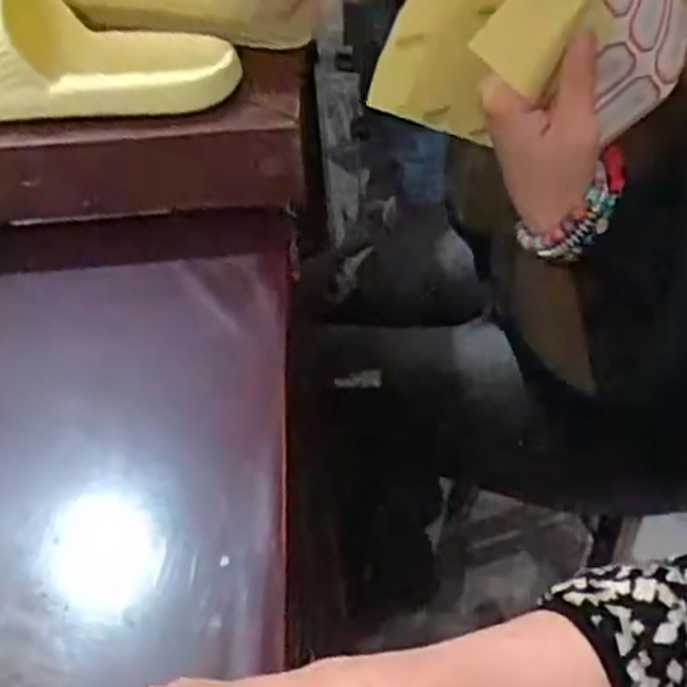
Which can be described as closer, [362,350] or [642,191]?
[642,191]

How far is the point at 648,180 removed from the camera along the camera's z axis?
488 mm

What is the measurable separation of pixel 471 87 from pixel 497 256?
0.949 feet

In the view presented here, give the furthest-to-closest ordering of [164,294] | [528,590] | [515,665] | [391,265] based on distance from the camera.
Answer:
[528,590] → [391,265] → [164,294] → [515,665]

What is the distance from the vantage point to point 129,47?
2.133 ft

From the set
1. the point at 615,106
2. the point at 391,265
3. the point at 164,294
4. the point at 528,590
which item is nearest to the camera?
the point at 615,106

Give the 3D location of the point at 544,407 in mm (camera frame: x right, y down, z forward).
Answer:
(208, 66, 899)

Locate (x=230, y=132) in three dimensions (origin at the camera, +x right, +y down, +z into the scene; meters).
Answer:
(-0.075, -0.141, 0.573)

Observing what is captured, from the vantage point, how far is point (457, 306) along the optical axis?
86.1 centimetres

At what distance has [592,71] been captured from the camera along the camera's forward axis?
0.43m

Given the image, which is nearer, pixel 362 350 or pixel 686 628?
pixel 686 628

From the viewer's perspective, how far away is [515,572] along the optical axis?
1300mm

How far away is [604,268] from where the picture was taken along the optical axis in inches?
22.19

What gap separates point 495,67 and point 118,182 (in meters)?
0.28

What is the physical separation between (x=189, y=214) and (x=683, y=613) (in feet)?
1.35

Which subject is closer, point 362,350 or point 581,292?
point 581,292

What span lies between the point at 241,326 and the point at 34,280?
0.14m

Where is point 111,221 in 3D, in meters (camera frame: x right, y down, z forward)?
(-0.164, -0.087, 0.613)

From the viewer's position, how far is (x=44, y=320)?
55.2 centimetres

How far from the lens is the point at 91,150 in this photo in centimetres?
56.8

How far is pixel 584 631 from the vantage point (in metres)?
0.35

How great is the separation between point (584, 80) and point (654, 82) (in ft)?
0.20

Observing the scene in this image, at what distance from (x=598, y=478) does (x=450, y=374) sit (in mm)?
218
